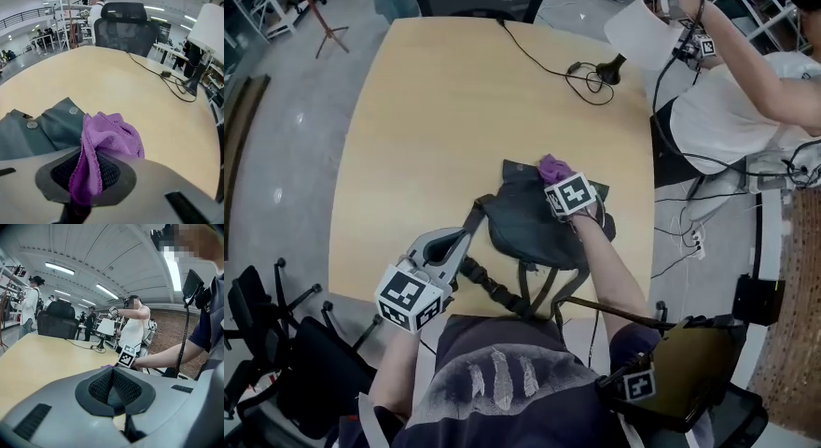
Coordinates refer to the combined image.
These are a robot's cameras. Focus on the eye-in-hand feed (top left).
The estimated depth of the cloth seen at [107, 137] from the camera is 4.2 inches.
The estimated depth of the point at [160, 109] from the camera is 8.3 inches.
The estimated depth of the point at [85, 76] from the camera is 10.0 inches.
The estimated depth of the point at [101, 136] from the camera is 4.1 inches.
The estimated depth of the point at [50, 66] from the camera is 11.4 inches.
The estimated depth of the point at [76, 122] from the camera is 5.3 inches.
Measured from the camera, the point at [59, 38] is 70.5 inches away.
